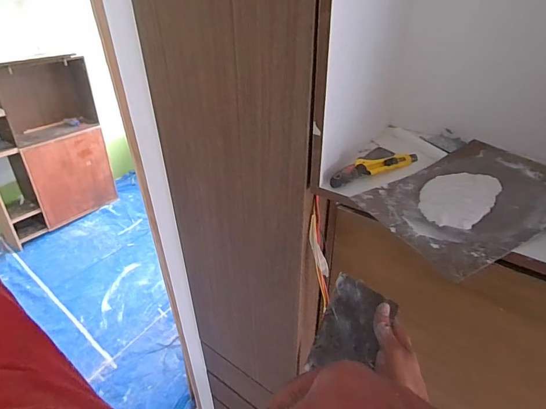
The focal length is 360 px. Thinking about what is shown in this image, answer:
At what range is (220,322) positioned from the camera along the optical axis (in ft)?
4.274

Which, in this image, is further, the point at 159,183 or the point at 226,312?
the point at 226,312

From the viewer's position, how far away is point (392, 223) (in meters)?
0.619

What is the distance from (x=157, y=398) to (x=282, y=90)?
2056mm

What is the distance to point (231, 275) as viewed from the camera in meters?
1.099

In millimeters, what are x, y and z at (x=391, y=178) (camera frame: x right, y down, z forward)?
(239, -54, 737)

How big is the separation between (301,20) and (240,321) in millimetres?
954

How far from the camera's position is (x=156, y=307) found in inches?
107.17

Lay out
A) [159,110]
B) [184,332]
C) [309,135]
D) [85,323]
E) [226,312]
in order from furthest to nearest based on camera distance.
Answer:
1. [85,323]
2. [184,332]
3. [226,312]
4. [159,110]
5. [309,135]

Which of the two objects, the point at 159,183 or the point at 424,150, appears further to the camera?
the point at 159,183

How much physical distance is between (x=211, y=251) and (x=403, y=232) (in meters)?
0.643

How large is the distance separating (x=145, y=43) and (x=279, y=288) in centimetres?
70.1

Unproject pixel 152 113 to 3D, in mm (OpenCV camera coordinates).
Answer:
(-320, -240, 937)

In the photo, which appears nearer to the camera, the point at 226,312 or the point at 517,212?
the point at 517,212

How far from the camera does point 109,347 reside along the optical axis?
7.989 feet

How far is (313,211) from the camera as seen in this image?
802 mm

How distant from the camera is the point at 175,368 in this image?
7.478 feet

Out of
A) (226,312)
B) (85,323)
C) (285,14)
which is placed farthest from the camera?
(85,323)

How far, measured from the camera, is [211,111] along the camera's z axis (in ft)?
2.638

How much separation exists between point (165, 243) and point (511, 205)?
1.018 metres

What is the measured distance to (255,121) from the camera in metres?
0.741

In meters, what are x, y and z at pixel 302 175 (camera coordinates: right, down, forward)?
(0.059, -0.058, 0.726)

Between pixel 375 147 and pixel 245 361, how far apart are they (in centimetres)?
93.3
